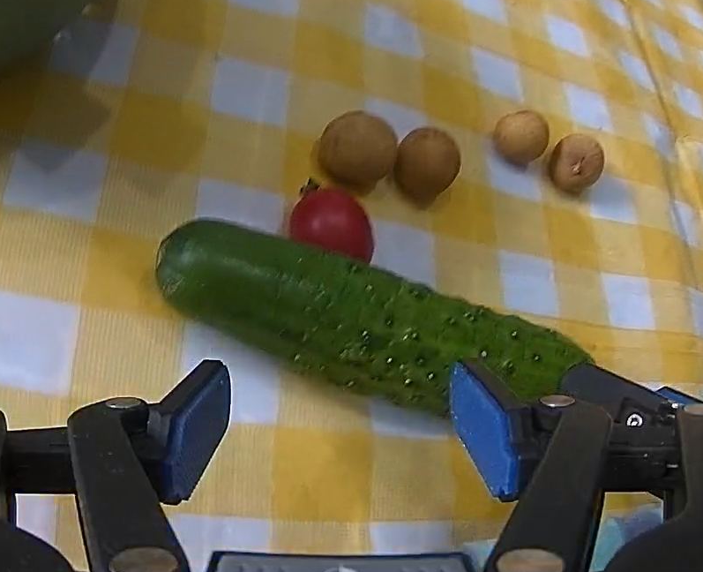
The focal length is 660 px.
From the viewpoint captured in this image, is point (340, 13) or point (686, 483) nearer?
point (686, 483)

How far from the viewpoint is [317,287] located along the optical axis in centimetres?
18.1

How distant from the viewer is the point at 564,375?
0.665 feet

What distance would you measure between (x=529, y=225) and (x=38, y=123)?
0.666 ft

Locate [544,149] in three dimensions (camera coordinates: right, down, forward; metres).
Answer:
(0.089, -0.061, 0.288)

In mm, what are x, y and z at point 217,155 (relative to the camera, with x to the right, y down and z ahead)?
(-47, -45, 223)

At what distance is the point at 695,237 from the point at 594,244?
0.095m

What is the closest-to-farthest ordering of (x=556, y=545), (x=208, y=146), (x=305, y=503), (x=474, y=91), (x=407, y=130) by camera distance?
(x=556, y=545) < (x=305, y=503) < (x=208, y=146) < (x=407, y=130) < (x=474, y=91)

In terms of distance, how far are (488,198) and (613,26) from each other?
215mm

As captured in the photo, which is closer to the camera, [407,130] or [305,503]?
[305,503]

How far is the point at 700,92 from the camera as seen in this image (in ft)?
1.389

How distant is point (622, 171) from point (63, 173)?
273 mm

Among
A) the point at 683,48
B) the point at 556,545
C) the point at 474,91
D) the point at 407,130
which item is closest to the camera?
the point at 556,545

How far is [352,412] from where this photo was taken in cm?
20.9

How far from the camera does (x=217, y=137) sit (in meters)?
0.226

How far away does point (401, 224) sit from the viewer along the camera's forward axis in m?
0.248

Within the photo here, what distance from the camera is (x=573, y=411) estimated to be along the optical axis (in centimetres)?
10.0

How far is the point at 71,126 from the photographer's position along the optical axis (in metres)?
0.201

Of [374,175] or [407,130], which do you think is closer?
[374,175]

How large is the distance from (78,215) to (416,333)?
0.109 meters

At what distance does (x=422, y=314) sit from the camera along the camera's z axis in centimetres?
19.2

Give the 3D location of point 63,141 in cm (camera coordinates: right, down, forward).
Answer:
(-9.4, -4.6, 19.8)

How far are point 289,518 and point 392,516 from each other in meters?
0.035
